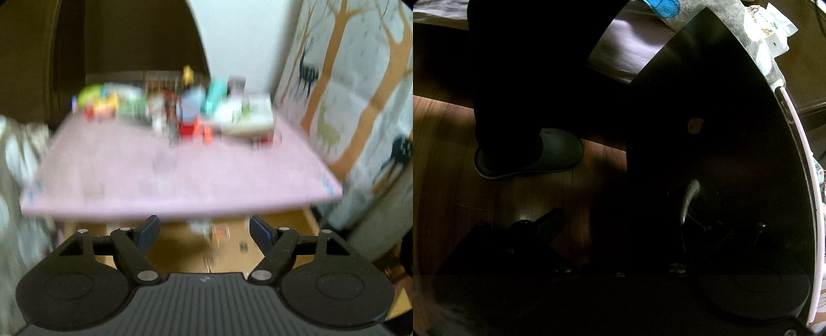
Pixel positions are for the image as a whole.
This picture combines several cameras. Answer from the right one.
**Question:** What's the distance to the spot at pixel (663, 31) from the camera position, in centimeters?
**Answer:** Close to 23.6 cm.

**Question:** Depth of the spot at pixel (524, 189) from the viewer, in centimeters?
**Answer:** Roughly 37.1 cm.

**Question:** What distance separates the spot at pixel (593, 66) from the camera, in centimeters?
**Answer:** Roughly 27.2 cm.

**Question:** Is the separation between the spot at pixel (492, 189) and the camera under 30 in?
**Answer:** yes

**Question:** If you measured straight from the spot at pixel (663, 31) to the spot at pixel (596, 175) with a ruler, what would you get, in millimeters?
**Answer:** It comes to 361 mm.

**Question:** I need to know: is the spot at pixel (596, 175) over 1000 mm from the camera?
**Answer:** no

